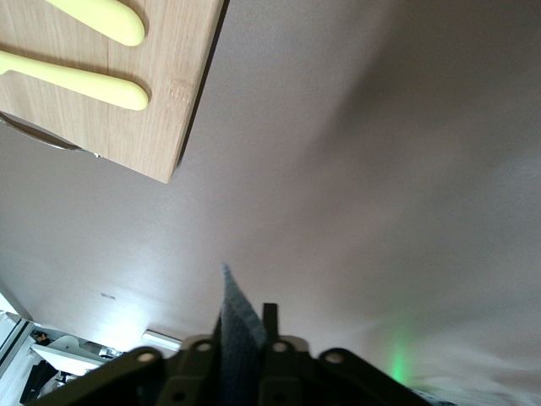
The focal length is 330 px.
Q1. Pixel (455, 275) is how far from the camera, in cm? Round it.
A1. Roughly 34 centimeters from the viewpoint.

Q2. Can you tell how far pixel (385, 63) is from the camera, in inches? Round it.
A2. 7 inches or so.

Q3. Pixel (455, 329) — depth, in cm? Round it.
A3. 44 centimeters, roughly.

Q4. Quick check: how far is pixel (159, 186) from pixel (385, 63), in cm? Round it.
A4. That's roughly 23 centimeters.

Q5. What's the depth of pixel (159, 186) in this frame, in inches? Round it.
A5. Its depth is about 13 inches.

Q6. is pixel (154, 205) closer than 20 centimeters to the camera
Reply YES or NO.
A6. NO

